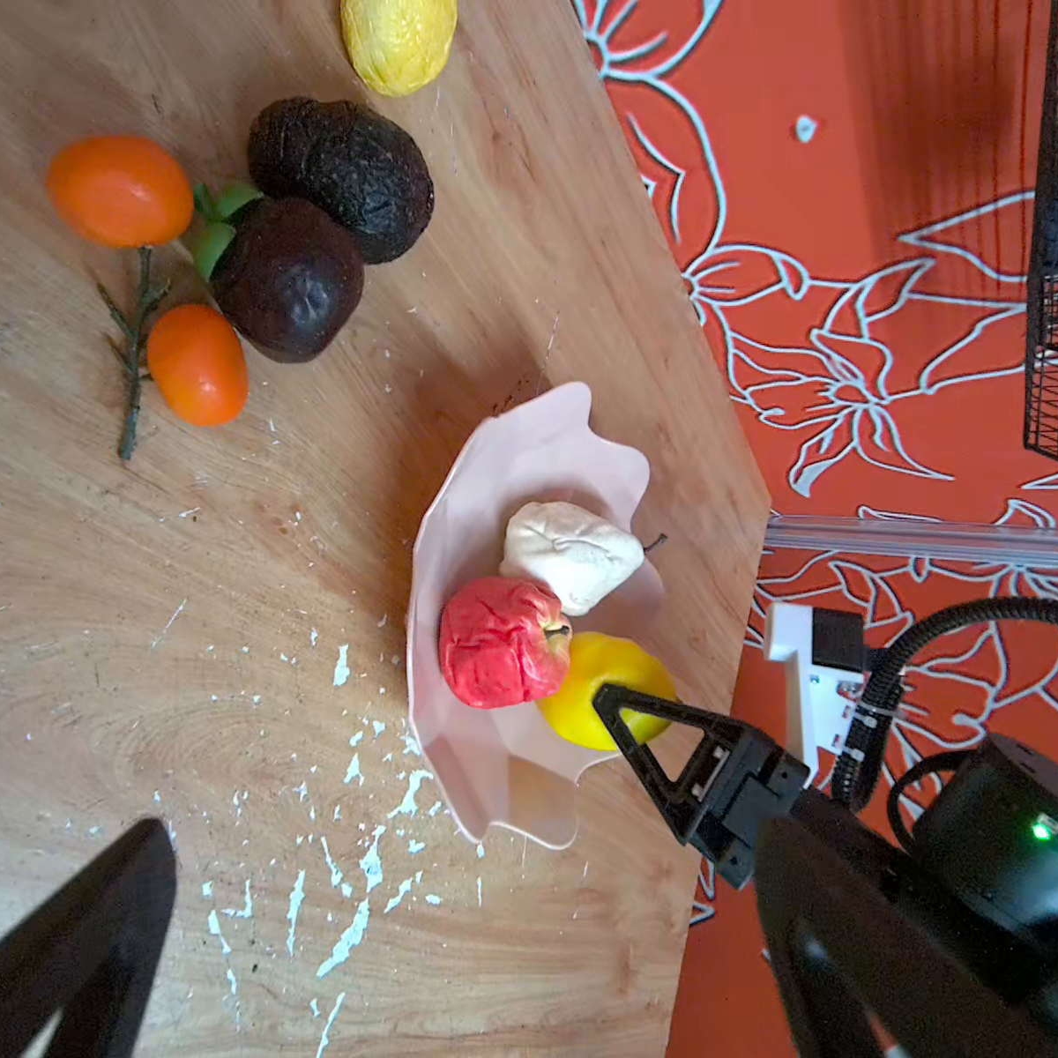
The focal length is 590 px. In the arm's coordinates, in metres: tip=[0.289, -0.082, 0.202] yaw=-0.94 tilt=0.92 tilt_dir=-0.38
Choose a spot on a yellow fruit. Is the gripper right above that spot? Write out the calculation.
Yellow fruit: pixel (397, 68)
Where the gripper would land: (70, 647)
Offset right in the image ≈ 0.129 m
Offset up in the image ≈ 0.245 m
Image right, in the arm's axes = (cos(yaw), sin(yaw)) = (cos(-0.94), sin(-0.94)) = (0.590, -0.808)
Image up, in the arm's axes = (-sin(yaw), cos(yaw)) = (0.808, 0.590)
Move = offset right × image right + offset up × image up = 0.129 × (0.590, -0.808) + 0.245 × (0.808, 0.590) = (0.274, 0.040) m
New position = tip + move = (0.289, -0.082) + (0.274, 0.040) = (0.563, -0.042) m
Length of the move = √(0.274² + 0.040²) = 0.277 m
Lined up (within 0.02 m)? 0.277 ≥ 0.02, so no
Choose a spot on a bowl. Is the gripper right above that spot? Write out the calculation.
Bowl: pixel (509, 769)
Where the gripper would land: (70, 647)
Offset right in the image ≈ 0.223 m
Offset up in the image ≈ -0.106 m
Image right, in the arm's axes = (cos(yaw), sin(yaw)) = (cos(-0.94), sin(-0.94)) = (0.590, -0.808)
Image up, in the arm's axes = (-sin(yaw), cos(yaw)) = (0.808, 0.590)
Move = offset right × image right + offset up × image up = 0.223 × (0.590, -0.808) + (-0.106) × (0.808, 0.590) = (0.046, -0.243) m
New position = tip + move = (0.289, -0.082) + (0.046, -0.243) = (0.335, -0.325) m
Length of the move = √(0.046² + (-0.243)²) = 0.247 m
Lined up (within 0.02 m)? 0.247 ≥ 0.02, so no
